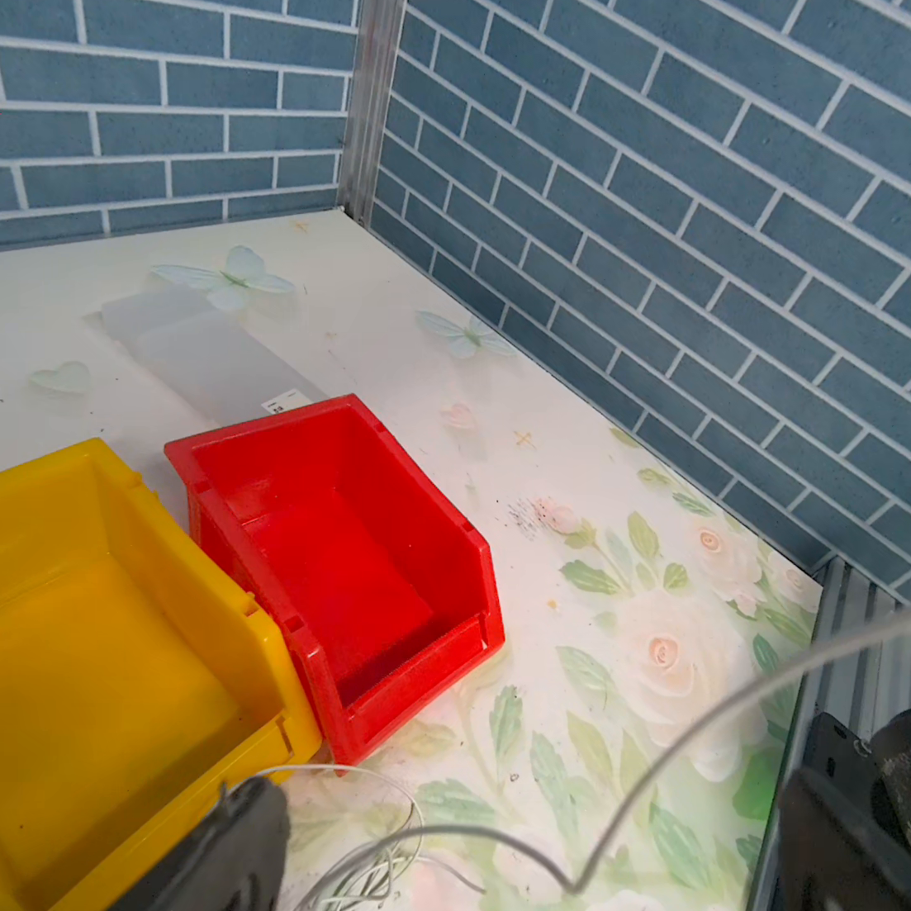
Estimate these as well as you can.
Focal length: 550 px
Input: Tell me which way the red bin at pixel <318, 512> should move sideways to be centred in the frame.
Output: right
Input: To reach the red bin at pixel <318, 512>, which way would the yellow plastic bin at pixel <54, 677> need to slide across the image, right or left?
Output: right
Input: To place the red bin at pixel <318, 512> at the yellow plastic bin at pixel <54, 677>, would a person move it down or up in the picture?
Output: down
